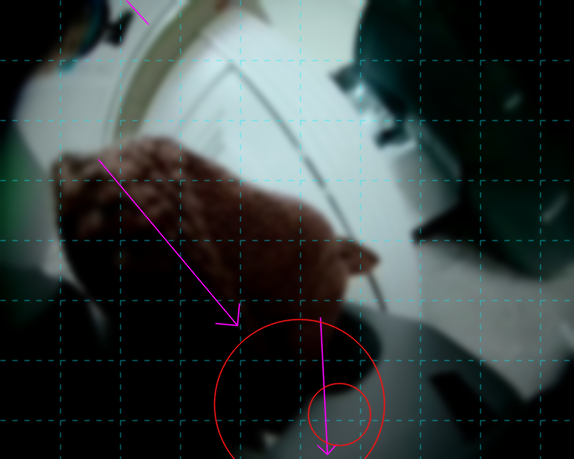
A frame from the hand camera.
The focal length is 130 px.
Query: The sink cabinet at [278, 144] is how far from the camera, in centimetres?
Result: 9.7
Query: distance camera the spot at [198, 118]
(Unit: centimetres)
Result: 9.6
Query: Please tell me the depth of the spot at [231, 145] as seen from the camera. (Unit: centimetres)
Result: 10.6
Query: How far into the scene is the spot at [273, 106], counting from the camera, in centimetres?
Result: 8.3
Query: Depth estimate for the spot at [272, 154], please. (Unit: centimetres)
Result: 10.2
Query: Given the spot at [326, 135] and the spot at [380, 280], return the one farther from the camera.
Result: spot at [380, 280]
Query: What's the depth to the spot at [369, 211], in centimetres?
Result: 9.8
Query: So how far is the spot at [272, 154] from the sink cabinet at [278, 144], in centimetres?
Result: 0.9
